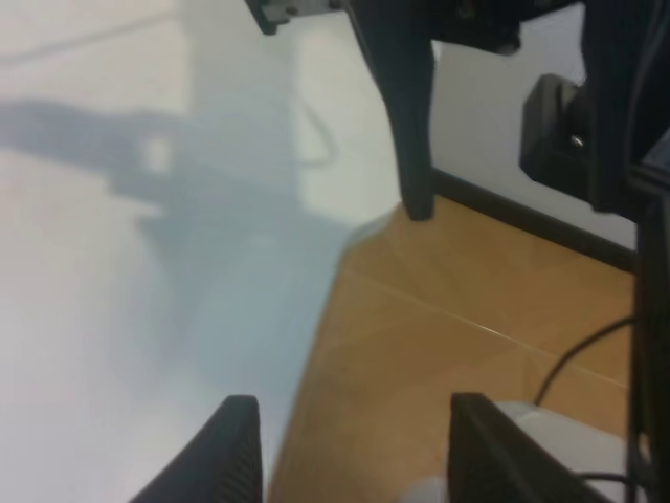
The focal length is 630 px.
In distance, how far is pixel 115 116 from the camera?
35.3cm

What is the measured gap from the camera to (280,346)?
0.988 ft

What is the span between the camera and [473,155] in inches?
66.52

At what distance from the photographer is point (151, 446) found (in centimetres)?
25.9

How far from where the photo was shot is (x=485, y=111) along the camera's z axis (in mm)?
1549

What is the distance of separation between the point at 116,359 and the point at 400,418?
112.2cm

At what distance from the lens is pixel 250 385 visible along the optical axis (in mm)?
286

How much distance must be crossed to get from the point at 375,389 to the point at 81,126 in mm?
1094

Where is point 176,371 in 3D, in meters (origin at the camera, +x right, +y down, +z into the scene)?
(-0.069, 0.054, 0.280)

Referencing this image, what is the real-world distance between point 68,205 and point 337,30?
0.238m

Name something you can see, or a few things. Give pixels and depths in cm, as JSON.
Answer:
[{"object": "wooden floor", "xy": [471, 314], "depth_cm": 154.8}]

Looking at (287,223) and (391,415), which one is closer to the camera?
(287,223)

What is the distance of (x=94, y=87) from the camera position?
0.361 m

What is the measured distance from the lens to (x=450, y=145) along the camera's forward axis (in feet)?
5.485

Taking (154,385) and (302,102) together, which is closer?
(154,385)

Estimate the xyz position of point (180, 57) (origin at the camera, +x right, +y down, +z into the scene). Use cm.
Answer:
(-9.4, -11.8, 39.5)

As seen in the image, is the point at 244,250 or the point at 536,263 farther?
the point at 536,263

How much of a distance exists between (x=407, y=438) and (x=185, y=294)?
1.093m
